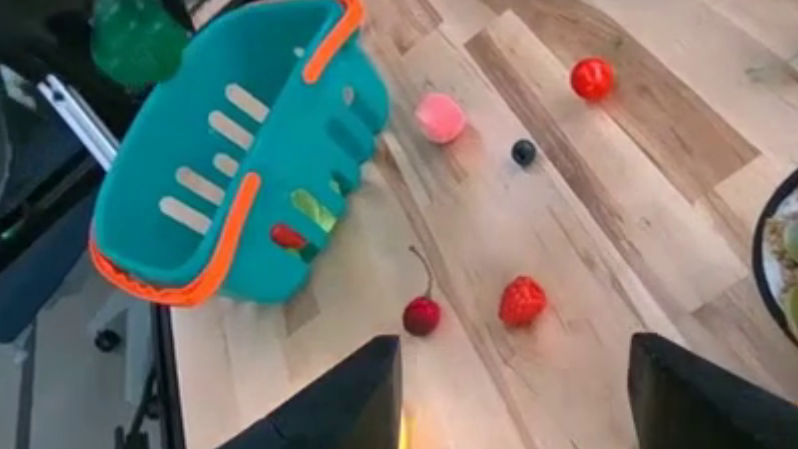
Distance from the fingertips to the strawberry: 237 mm.
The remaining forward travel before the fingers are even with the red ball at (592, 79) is 305 mm.
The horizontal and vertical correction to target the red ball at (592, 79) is 67 mm to the right and 15 mm up.
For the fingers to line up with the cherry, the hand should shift 34 mm to the left.
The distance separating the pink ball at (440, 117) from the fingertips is 346 mm.
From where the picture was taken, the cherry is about 380 mm away.
